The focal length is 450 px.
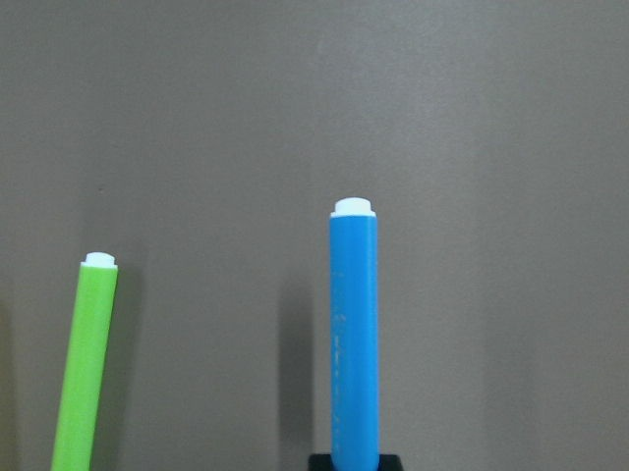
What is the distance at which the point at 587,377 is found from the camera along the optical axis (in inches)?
8.03

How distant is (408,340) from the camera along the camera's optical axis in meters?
0.202

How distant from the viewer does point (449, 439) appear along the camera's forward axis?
7.82 inches

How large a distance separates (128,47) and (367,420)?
190 millimetres

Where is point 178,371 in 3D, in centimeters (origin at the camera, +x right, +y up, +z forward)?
(-6.0, -6.0, 19.8)

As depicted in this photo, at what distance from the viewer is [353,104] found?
0.693 ft

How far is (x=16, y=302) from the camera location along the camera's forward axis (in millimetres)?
197

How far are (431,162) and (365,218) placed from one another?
0.087 metres

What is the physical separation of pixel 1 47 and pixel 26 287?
0.112 meters

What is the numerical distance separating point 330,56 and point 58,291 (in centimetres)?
16.2

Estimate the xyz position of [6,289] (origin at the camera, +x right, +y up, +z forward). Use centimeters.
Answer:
(-13.5, -2.5, 19.7)

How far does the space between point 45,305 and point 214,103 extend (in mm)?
116

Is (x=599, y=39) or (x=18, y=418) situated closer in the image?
(x=18, y=418)

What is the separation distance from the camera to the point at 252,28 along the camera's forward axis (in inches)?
8.35

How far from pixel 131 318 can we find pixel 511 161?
187 millimetres

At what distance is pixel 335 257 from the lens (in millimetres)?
137

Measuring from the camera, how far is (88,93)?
0.678 ft

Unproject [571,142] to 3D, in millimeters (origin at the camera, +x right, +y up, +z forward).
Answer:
(121, 43, 213)

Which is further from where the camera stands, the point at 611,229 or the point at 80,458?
the point at 611,229

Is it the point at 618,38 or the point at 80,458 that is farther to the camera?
the point at 618,38

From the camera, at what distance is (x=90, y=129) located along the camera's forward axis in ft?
0.673
